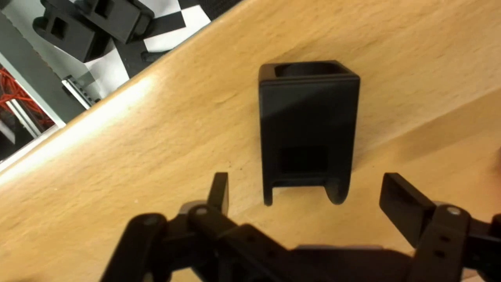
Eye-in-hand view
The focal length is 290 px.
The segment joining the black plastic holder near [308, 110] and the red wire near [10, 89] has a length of 499 millimetres.
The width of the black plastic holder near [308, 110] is 44 millimetres.
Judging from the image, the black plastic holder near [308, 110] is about 66 millimetres long.
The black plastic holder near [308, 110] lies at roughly 131 millimetres from the camera.
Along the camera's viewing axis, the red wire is 435 millimetres out.
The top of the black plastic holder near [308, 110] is 45 millimetres above the work surface.
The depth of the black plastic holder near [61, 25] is 351 millimetres.
